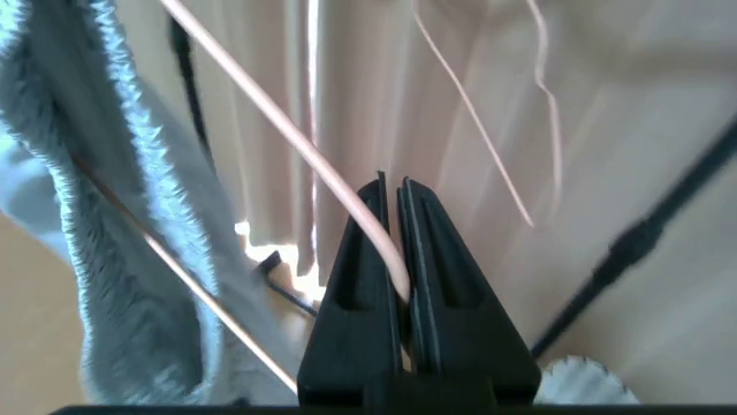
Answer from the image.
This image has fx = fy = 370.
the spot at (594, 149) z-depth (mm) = 579
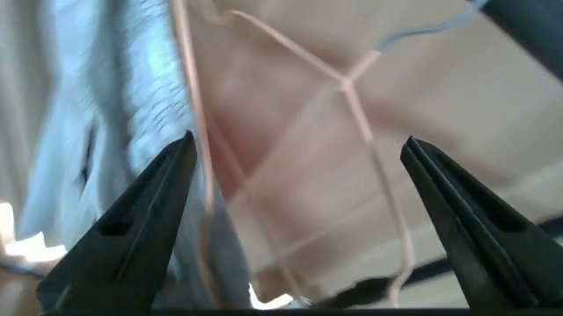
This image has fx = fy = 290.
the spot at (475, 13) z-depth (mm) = 320
